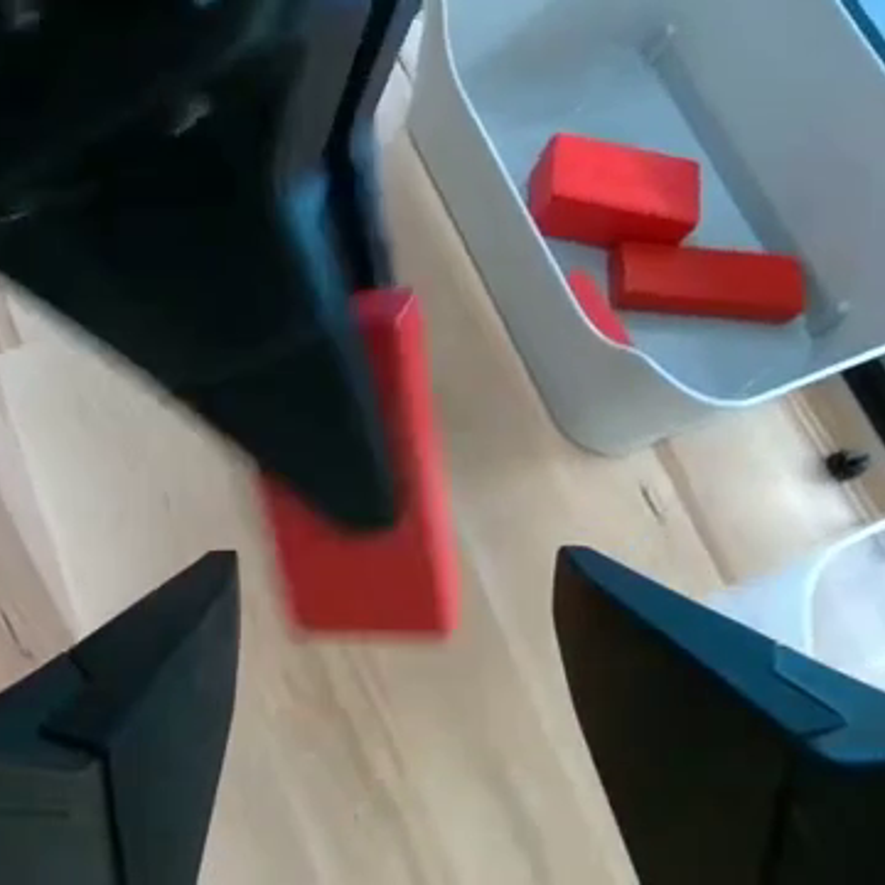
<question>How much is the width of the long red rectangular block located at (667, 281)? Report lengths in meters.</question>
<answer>0.026 meters</answer>
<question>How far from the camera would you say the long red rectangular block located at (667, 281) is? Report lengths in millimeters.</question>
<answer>317 millimeters</answer>
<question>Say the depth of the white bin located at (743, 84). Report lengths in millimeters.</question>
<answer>326 millimeters</answer>
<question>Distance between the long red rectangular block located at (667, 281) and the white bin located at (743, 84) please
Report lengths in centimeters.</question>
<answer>9.2 centimeters</answer>
